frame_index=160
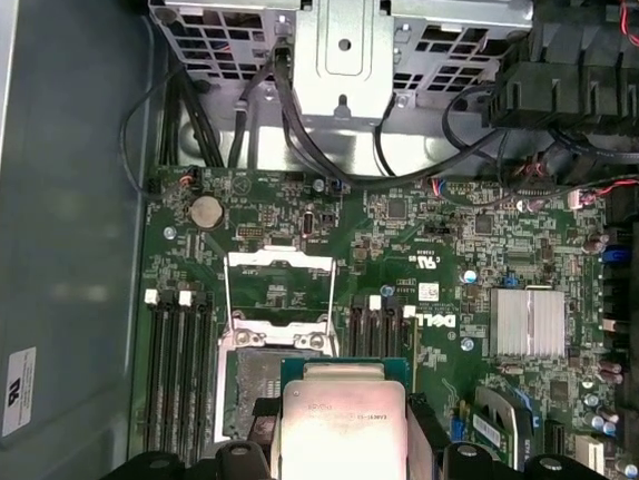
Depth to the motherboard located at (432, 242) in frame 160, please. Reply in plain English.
Its depth is about 0.289 metres.
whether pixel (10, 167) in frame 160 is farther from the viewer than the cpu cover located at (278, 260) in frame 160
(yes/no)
no
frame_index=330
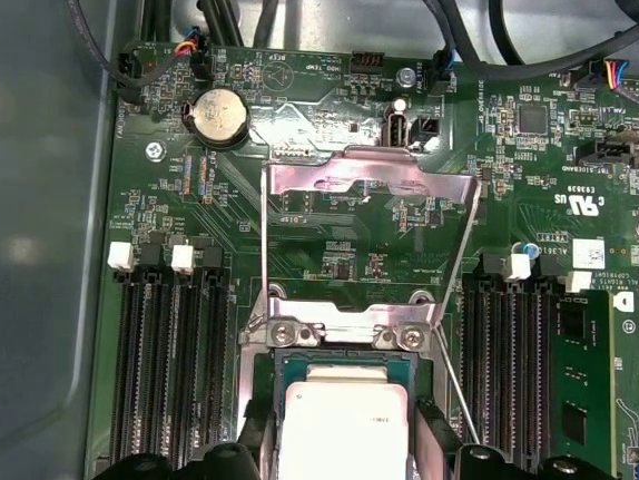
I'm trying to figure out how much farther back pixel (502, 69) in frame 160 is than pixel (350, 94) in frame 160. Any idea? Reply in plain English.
About 0.034 metres further away.
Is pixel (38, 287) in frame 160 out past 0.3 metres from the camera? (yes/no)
no
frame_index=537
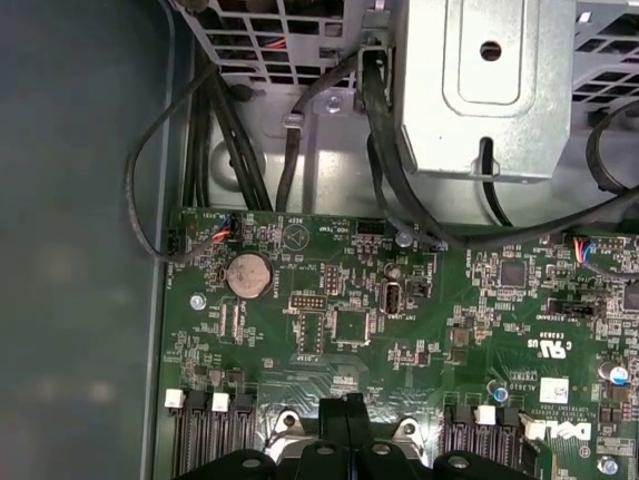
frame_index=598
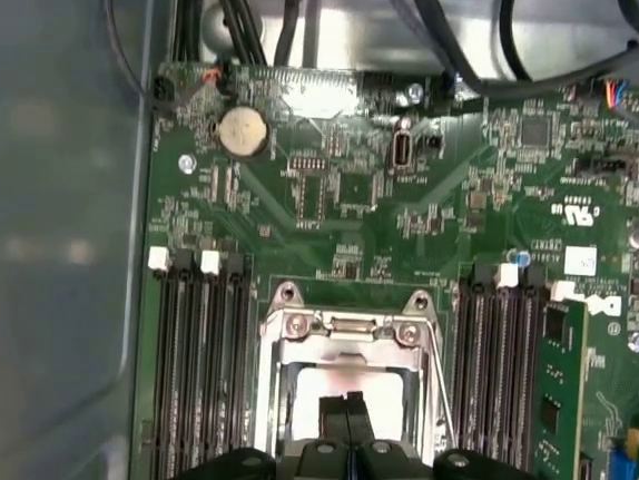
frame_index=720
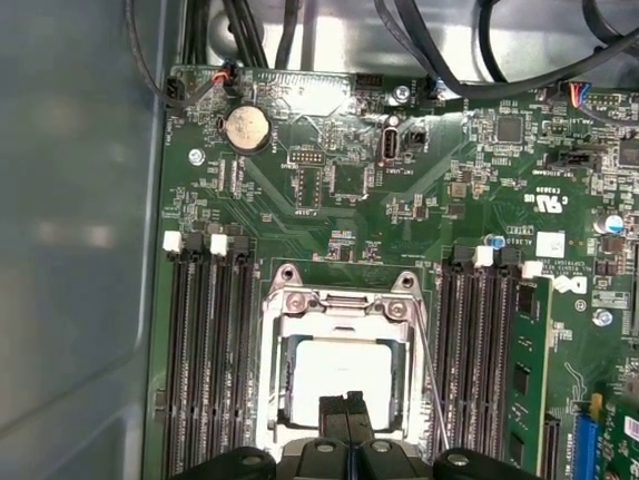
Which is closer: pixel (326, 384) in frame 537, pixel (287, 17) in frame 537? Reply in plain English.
Pixel (287, 17) in frame 537, it seems.
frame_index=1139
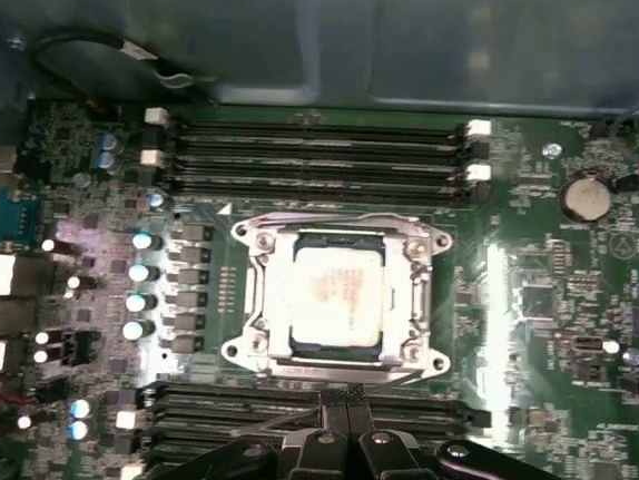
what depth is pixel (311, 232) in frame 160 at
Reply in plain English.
Somewhere near 0.275 metres.
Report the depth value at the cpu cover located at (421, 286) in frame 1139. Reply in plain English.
Roughly 0.199 metres.
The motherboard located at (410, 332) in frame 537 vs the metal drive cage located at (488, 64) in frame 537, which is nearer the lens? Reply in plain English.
The metal drive cage is nearer.
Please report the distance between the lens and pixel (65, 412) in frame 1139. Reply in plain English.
Its depth is about 0.203 metres.
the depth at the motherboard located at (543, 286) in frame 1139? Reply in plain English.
0.203 metres or so.
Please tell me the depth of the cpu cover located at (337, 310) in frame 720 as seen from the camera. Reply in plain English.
Roughly 0.201 metres.
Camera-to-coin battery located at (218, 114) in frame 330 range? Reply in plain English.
Close to 0.162 metres.
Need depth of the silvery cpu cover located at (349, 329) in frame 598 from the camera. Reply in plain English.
0.180 metres, roughly.
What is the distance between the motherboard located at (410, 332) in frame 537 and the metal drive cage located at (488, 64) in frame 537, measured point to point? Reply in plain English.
It comes to 0.124 metres.
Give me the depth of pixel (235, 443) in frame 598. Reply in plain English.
Its depth is about 0.185 metres.
